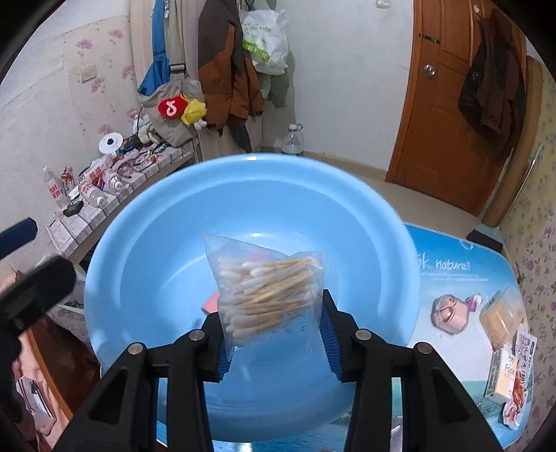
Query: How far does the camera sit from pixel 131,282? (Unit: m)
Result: Maybe 0.154 m.
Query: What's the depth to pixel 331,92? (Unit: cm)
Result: Looks like 112.7 cm.
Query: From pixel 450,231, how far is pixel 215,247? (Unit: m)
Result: Roughly 1.510 m in a straight line.
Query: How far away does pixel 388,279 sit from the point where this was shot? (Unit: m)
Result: 0.133 m or so.
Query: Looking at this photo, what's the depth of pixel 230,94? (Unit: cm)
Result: Looks like 77.9 cm.
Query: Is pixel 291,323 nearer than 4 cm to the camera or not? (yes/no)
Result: no
